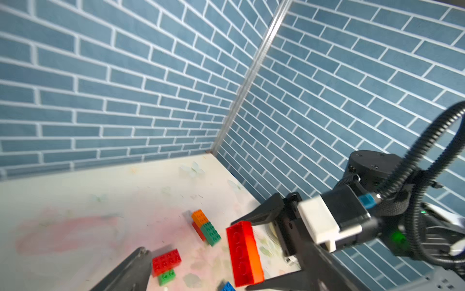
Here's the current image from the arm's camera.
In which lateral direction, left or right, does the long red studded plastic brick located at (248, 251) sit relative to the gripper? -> Right.
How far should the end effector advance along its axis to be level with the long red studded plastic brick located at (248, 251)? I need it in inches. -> Approx. 2.2 inches.
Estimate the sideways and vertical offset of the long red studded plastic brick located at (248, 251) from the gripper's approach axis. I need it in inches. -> 0.9 inches to the right / 3.3 inches down.
